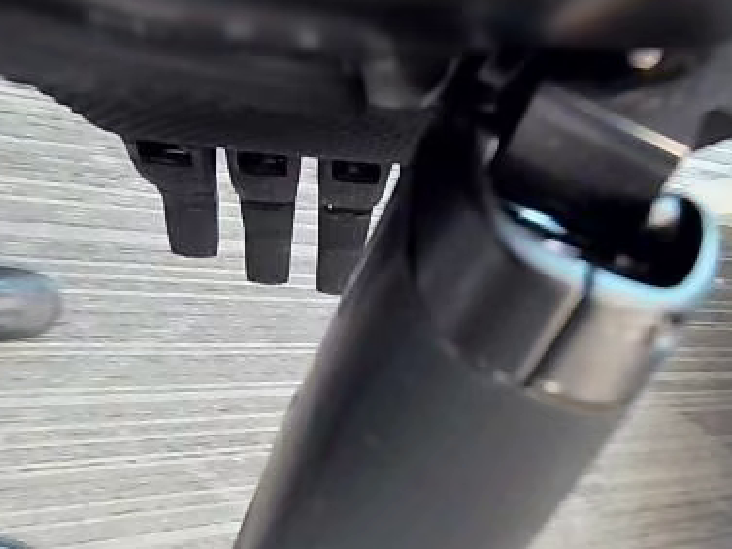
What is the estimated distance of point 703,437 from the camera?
35.17 inches

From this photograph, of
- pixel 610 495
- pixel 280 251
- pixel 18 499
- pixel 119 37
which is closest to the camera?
pixel 119 37

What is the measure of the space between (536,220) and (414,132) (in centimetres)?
2.1

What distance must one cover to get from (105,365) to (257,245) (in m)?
0.442

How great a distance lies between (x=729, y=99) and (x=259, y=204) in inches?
4.43

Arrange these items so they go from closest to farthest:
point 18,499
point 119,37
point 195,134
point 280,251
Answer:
point 119,37, point 195,134, point 280,251, point 18,499

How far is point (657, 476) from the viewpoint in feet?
2.780

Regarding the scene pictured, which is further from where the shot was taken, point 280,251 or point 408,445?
point 280,251

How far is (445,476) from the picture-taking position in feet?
0.195

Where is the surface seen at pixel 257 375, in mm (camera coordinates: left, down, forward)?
(112, 105, 603)

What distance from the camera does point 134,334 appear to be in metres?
0.562

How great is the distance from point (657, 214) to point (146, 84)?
52 mm

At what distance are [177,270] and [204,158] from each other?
0.485 m

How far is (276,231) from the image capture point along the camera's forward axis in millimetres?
168

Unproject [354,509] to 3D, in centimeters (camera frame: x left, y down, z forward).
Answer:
(0.1, 2.6, 6.4)

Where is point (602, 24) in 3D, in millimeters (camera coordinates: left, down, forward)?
(-19, -20, 48)

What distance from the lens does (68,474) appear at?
1.775 ft

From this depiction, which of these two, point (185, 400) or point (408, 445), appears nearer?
point (408, 445)

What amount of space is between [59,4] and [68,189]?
1.814 feet

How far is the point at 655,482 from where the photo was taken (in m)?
0.846

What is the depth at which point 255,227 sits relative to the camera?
0.166 m

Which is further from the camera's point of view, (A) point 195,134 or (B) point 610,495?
(B) point 610,495

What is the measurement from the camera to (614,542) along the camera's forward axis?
81.5 cm
